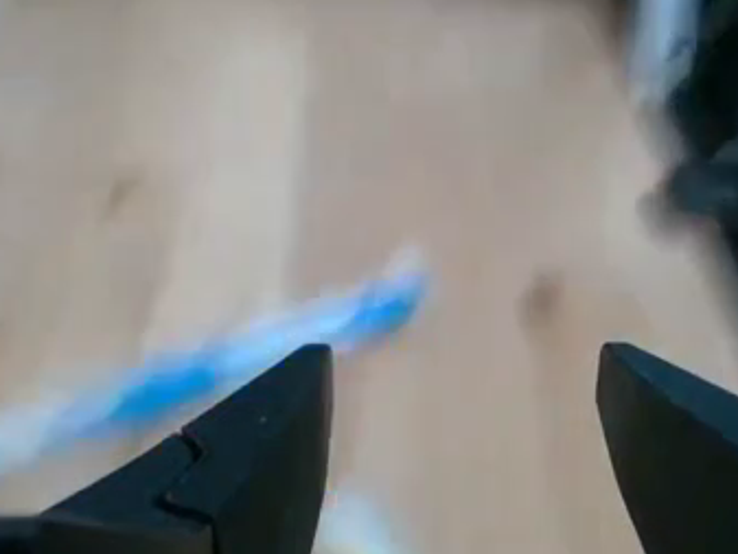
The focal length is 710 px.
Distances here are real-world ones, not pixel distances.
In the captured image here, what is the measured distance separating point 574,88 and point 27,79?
28.0 cm

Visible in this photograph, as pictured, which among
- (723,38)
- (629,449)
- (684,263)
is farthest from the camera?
(723,38)

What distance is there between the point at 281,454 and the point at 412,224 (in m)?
0.232

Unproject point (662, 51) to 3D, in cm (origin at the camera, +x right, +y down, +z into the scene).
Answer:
(16.5, -12.7, 38.6)

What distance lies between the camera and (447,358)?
0.869ft

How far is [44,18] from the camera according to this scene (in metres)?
0.363

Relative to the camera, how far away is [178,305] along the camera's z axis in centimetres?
26.4

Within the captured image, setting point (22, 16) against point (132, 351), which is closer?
point (132, 351)

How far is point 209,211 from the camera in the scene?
0.967ft

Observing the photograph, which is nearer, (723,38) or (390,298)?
(390,298)

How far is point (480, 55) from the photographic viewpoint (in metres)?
0.396

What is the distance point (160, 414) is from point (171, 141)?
0.136 meters

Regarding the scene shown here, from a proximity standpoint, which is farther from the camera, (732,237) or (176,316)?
(732,237)

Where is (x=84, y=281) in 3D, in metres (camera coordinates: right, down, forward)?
(-0.105, 0.001, 0.266)

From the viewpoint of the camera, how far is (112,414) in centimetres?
23.4

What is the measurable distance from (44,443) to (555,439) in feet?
0.550

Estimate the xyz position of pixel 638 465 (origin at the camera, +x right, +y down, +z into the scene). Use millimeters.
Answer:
(35, 24, 92)

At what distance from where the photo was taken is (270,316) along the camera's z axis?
266mm

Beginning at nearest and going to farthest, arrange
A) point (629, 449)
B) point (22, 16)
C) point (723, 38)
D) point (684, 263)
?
point (629, 449), point (684, 263), point (22, 16), point (723, 38)

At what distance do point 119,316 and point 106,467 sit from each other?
5.7 centimetres

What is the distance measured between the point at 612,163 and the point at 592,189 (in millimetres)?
26

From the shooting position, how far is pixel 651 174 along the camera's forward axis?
1.147ft

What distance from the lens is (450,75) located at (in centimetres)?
37.9
